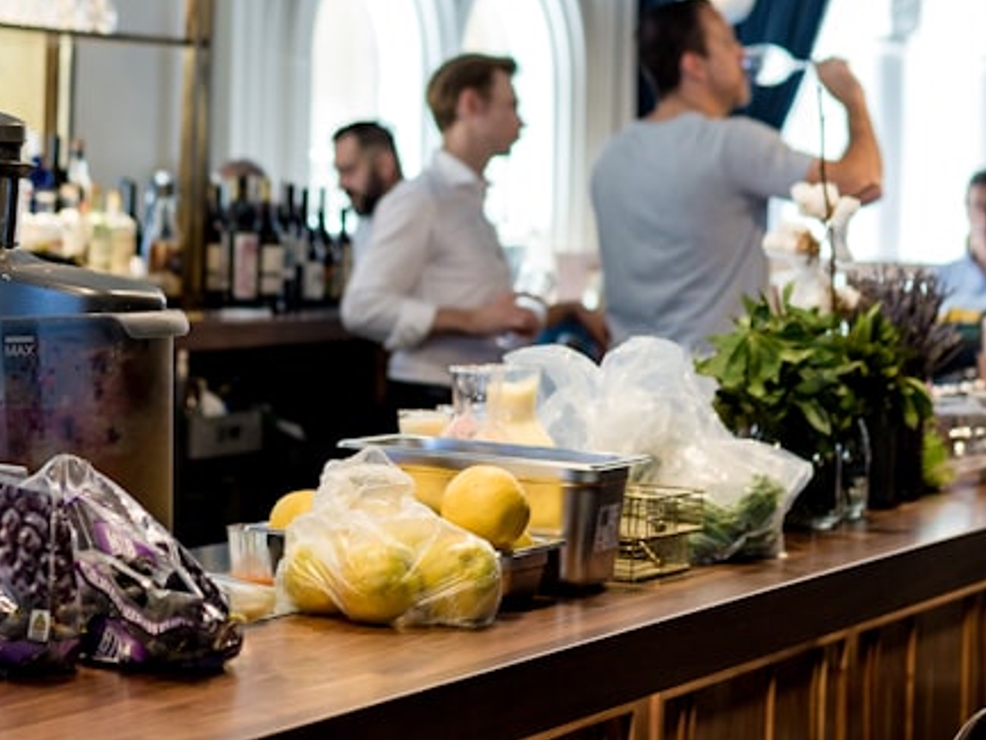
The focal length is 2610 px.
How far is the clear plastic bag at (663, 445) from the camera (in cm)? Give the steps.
Edge pixels: (525, 347), (779, 554)
True span ~ 41.5 cm
Span in pixels = sqrt((779 - 525)**2 + (554 - 347)**2) = 328 px
Depth = focal length * true span / span in pixels = 2610 * 41.5 / 328 = 330.2 cm
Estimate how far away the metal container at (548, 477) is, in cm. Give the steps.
Edge pixels: (341, 446), (630, 483)
True span ~ 33.6 cm
Span in pixels = sqrt((630 - 341)**2 + (483 - 446)**2) = 291 px
Depth = focal length * true span / span in pixels = 2610 * 33.6 / 291 = 301.4 cm
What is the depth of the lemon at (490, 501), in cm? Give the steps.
Edge pixels: (448, 481), (529, 525)
True span ~ 10.1 cm
Span in pixels = sqrt((529 - 448)**2 + (525 - 481)**2) = 92 px
Depth = focal length * true span / span in pixels = 2610 * 10.1 / 92 = 286.5 cm
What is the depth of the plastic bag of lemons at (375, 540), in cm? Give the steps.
Edge pixels: (276, 572), (502, 572)
True span ~ 23.7 cm
Span in pixels = 502 - 276 = 226 px
Depth = focal length * true span / span in pixels = 2610 * 23.7 / 226 = 273.7 cm
